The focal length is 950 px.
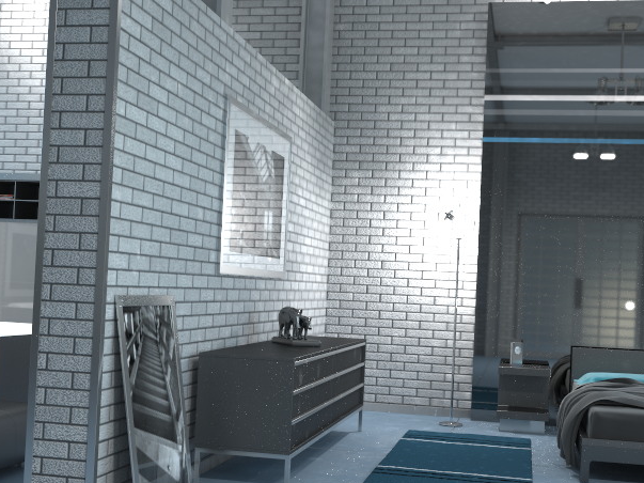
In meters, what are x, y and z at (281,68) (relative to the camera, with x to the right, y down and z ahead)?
(-0.36, -1.54, 8.50)

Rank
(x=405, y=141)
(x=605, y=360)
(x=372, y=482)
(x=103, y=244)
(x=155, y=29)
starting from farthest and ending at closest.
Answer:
(x=405, y=141)
(x=605, y=360)
(x=372, y=482)
(x=155, y=29)
(x=103, y=244)

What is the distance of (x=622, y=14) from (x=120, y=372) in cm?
550

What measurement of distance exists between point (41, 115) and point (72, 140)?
530cm

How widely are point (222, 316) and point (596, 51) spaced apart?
416 centimetres

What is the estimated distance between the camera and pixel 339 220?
27.2 feet

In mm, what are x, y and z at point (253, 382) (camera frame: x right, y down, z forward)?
(-351, 721, 4844)

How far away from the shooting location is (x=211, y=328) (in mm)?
5274

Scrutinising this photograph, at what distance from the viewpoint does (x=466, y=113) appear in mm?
8124

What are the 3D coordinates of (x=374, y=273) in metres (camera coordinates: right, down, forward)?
(0.45, 0.27, 8.21)

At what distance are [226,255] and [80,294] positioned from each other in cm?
160

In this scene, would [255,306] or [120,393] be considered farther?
[255,306]

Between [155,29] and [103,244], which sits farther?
[155,29]

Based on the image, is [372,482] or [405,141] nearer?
[372,482]

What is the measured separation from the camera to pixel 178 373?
4592 mm

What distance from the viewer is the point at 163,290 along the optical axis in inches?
179

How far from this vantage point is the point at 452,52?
818 centimetres

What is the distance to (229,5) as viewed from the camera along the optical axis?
547 cm

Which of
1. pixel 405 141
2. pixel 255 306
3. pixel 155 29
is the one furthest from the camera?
pixel 405 141

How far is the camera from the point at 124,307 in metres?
4.09

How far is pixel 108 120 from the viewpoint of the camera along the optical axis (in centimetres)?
393

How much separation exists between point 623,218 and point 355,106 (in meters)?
2.46

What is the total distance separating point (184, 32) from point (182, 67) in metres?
0.18
